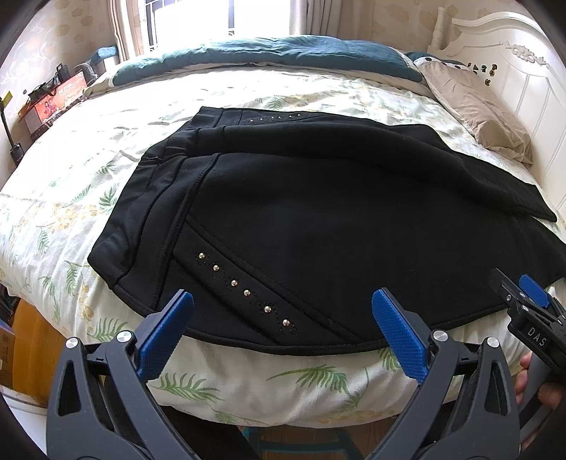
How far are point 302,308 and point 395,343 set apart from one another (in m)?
0.07

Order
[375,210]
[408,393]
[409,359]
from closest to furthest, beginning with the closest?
1. [409,359]
2. [408,393]
3. [375,210]

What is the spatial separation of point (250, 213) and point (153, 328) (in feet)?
0.41

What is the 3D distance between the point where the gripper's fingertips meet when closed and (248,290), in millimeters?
31

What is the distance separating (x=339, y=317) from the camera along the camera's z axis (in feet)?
0.46

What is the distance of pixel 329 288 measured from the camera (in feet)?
0.50

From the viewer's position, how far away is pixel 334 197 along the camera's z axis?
0.20 meters

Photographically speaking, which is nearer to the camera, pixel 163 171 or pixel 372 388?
pixel 372 388

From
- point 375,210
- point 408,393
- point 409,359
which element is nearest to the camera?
point 409,359

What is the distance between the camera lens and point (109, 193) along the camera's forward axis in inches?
8.41

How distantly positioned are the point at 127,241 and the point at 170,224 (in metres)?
0.05

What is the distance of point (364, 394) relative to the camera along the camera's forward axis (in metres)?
0.12

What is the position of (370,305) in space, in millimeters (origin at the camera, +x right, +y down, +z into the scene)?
(65, 56, 145)

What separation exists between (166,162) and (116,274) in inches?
5.30

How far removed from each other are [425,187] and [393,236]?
0.10 metres

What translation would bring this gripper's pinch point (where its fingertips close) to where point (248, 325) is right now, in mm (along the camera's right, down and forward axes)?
(-23, 30, 7)

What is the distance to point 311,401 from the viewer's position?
0.393ft

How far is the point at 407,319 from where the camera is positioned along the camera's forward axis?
7.7 cm

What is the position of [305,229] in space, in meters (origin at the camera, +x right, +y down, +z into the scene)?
(0.019, 0.000, 0.179)

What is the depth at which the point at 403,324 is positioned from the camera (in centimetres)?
7.6

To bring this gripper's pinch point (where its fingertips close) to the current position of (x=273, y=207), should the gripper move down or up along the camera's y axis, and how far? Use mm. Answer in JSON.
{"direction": "up", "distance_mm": 54}

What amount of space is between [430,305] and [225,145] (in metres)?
0.25

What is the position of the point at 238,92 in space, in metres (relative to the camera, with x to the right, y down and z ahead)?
(-0.100, -0.308, 0.417)

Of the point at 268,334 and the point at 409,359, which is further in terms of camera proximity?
the point at 268,334

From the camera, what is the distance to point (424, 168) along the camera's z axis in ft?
0.69

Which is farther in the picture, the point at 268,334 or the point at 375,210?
the point at 375,210

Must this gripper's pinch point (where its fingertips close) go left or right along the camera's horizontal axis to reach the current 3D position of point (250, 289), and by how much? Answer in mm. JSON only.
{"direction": "left", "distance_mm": 23}
